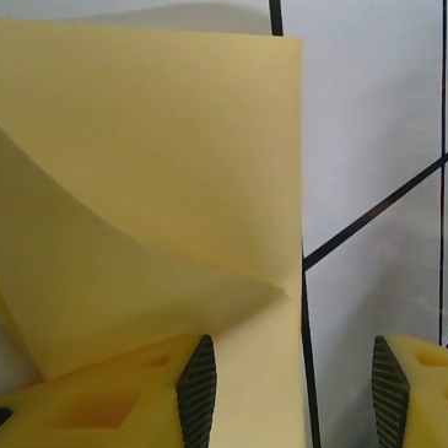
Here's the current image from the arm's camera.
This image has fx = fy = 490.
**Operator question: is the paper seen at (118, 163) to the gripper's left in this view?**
yes

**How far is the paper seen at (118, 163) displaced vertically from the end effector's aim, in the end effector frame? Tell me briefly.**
That's 4.0 cm up, gripper frame.

